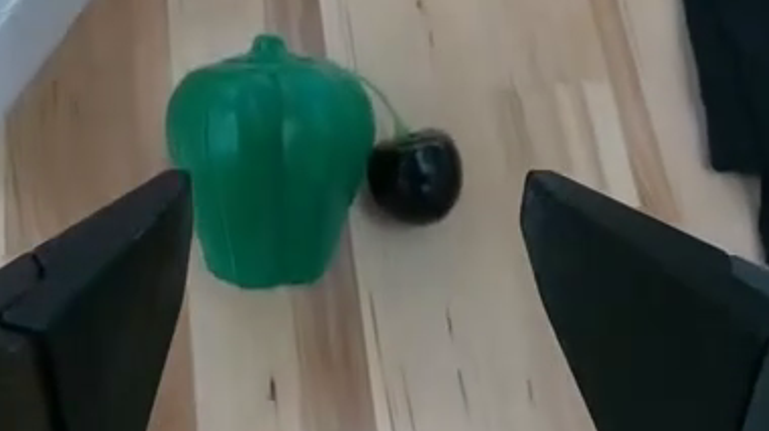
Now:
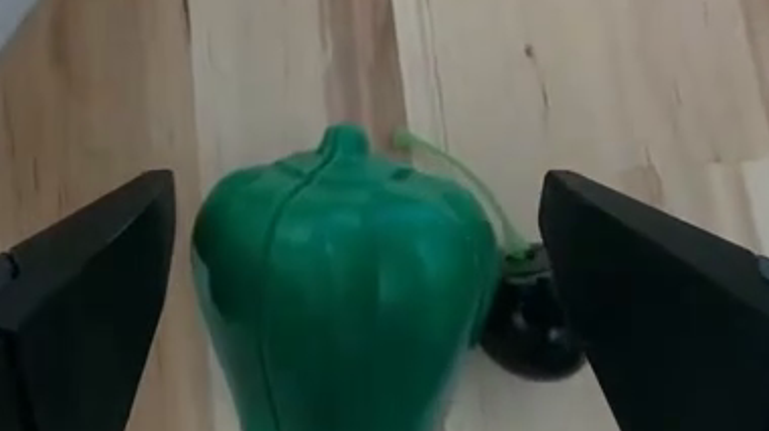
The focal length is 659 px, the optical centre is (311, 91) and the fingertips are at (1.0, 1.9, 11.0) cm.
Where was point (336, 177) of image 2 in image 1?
[258, 58]
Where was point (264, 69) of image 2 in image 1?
[220, 22]
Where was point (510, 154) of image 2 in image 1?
[406, 80]
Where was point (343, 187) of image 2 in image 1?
[261, 62]
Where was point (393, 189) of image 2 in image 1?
[296, 64]
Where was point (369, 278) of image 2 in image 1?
[277, 123]
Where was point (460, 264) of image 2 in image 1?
[340, 113]
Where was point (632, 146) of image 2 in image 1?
[499, 74]
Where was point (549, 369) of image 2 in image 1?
[426, 215]
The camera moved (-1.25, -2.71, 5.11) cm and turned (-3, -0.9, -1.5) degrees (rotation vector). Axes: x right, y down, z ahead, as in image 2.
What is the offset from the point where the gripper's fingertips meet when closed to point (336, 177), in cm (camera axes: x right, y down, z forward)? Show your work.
In image 1: (258, 58)
Lens distortion: small
With the camera's turn undone = (258, 58) rotated by (3, 0.9, 1.5) degrees = (270, 22)
Parallax in y = 22 - 177 = -155 px
Pixels from centre = 22 - 91 = -69 px
Depth = (focal length × move down - pixels from centre × move ahead) / parallax = (659 × (-2.71) - (-69) × 5.11) / (-155) = (-1785.89 - (-352.59)) / (-155) = -1433.3 / (-155) = 9.2 cm
Right of the camera = (x - centre x) × depth / focal length = (336 - 311) × 9.2 / 659 = 0.3 cm
Down from the camera = (y - centre y) × depth / focal length = (177 - 91) × 9.2 / 659 = 1.2 cm
Offset = (right, down, depth) - fingertips = (0.3, 1.2, 9.2) - (1.0, 1.9, 11.0) = (-0.7, -0.7, -1.8) cm
Between the fingers? maybe
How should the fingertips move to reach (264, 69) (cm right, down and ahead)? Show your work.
In image 1: (220, 22)
Lens distortion: small
With the camera's turn undone = (220, 22) rotated by (3, 0.9, 1.5) degrees = (232, -15)
Parallax in y = -15 - 69 = -84 px
Pixels from centre = -15 - 91 = -106 px
Depth = (focal length × move down - pixels from centre × move ahead) / parallax = (659 × (-2.71) - (-106) × 5.11) / (-84) = (-1785.89 - (-541.66)) / (-84) = -1244.23 / (-84) = 14.8 cm
Right of the camera = (x - centre x) × depth / focal length = (264 - 311) × 14.8 / 659 = -1.1 cm
Down from the camera = (y - centre y) × depth / focal length = (69 - 91) × 14.8 / 659 = -0.5 cm
Offset = (right, down, depth) - fingertips = (-1.1, -0.5, 14.8) - (1.0, 1.9, 11.0) = (-2.1, -2.4, 3.8) cm
Between the fingers? no
